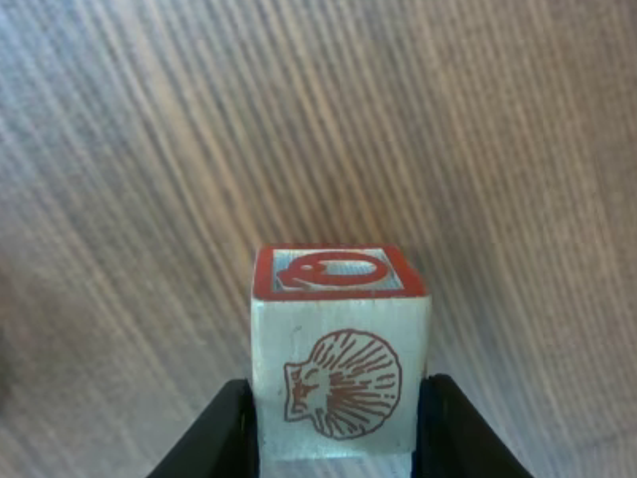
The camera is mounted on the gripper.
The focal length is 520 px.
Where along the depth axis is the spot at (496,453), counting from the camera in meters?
0.065 m
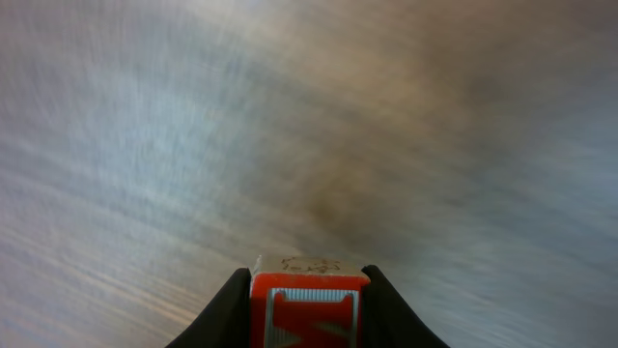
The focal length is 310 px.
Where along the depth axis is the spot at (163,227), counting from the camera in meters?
0.136 m
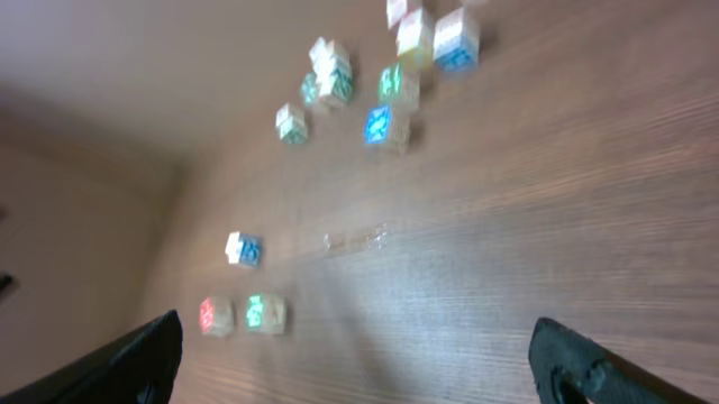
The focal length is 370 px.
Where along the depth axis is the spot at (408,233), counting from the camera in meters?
0.317 m
